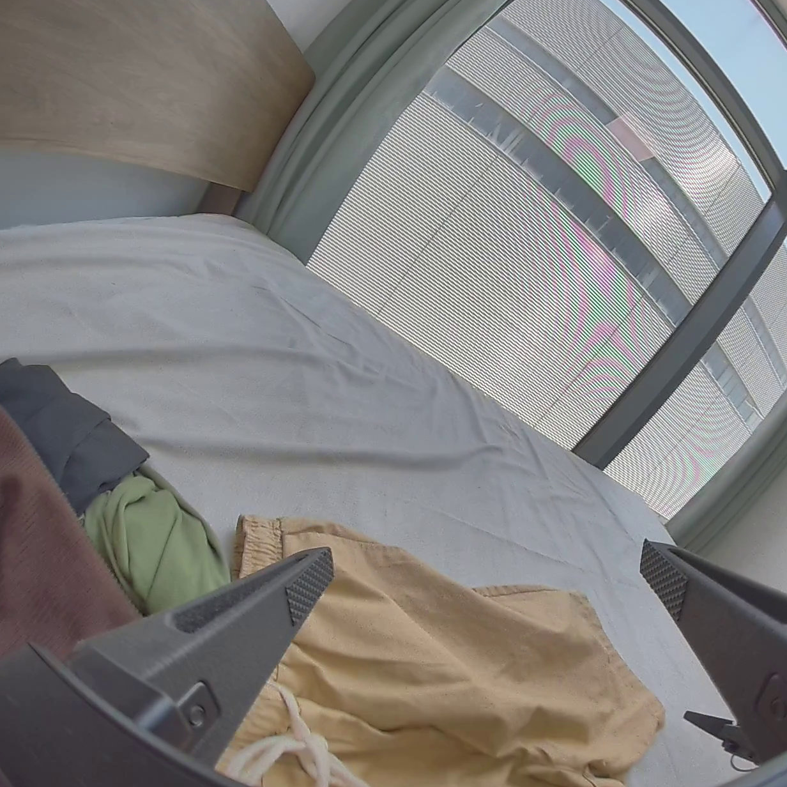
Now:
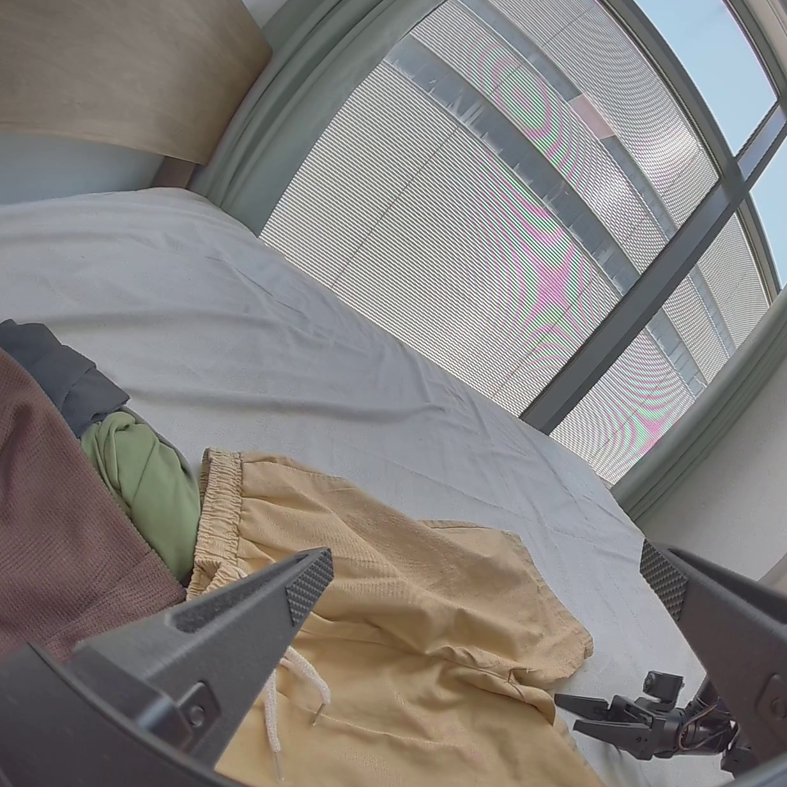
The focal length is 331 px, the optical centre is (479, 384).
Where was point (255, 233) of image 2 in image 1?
[302, 262]
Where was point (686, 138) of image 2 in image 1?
[726, 154]
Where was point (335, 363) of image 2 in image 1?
[385, 402]
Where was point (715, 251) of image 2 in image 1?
[768, 274]
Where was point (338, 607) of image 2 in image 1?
[401, 719]
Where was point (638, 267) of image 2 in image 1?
[687, 293]
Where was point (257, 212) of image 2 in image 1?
[304, 240]
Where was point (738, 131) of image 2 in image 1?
[786, 145]
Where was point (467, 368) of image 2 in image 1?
[517, 402]
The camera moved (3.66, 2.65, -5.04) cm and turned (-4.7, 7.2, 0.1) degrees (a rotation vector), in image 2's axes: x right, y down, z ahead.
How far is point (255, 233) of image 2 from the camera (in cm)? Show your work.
In image 1: (302, 262)
Lens distortion: too large to triangulate
Estimated depth ≈ 84.3 cm
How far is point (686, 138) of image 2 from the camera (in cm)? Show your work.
In image 1: (726, 154)
Lens distortion: too large to triangulate
Estimated depth ≈ 118.7 cm
